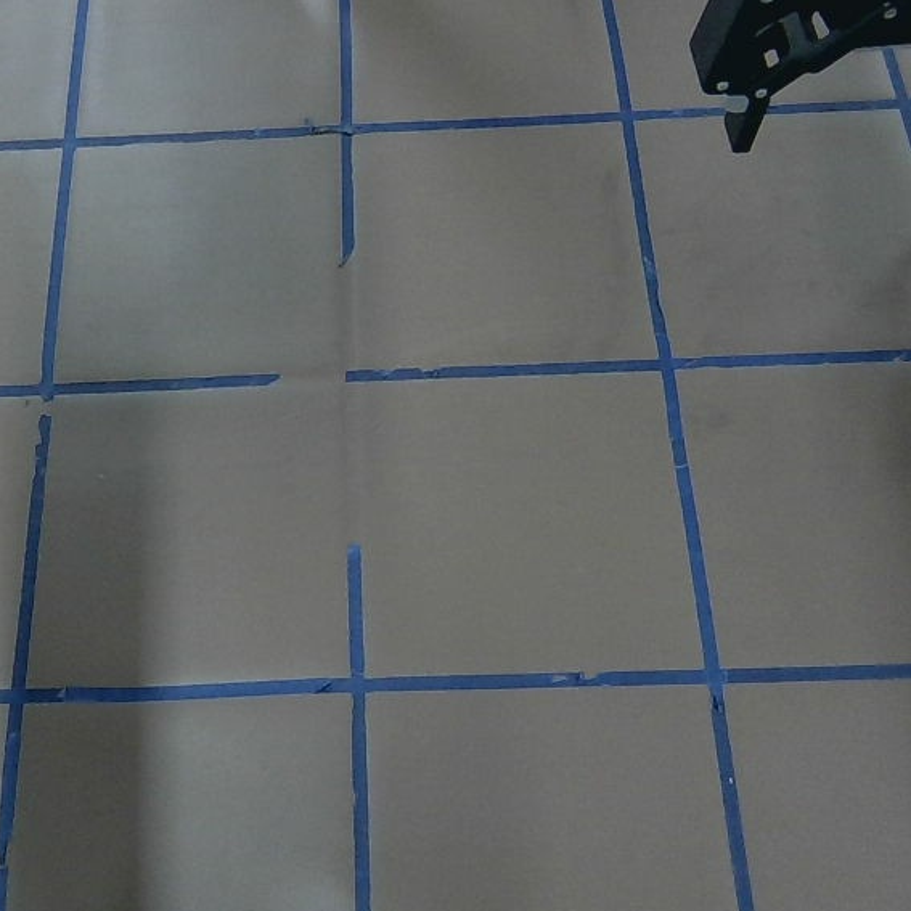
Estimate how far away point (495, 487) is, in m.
0.839
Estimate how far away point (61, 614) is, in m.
0.818
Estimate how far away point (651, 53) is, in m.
0.997
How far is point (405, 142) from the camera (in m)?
0.976
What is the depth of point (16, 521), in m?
0.847
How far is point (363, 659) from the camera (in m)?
0.793
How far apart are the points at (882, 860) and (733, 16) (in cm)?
56.4
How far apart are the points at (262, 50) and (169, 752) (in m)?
0.619
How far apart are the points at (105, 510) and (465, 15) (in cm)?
55.6
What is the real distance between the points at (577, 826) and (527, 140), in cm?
54.9
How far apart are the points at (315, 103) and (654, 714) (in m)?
0.576
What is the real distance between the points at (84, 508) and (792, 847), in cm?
54.4
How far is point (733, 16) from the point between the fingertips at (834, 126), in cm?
10.9
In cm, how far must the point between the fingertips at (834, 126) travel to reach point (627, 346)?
37.1
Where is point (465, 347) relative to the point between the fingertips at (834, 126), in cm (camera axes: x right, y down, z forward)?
-12.5, 8.7, 37.0
